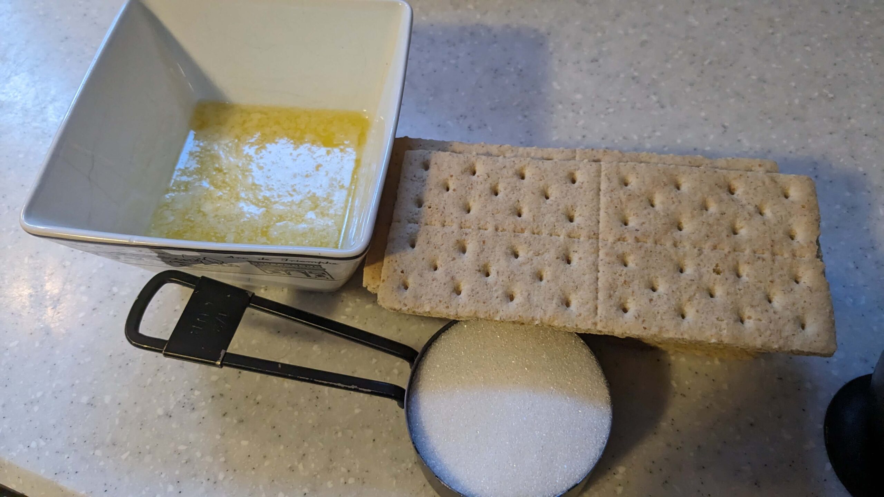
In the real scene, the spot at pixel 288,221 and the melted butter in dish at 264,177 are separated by 2.3 cm, point to point.
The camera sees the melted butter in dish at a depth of 23.4 cm.
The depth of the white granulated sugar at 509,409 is 19.3 cm.
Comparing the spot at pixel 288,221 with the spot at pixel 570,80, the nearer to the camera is the spot at pixel 288,221.
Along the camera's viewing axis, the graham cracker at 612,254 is 19.3 cm out.
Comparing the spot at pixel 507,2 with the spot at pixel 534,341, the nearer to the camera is the spot at pixel 534,341.
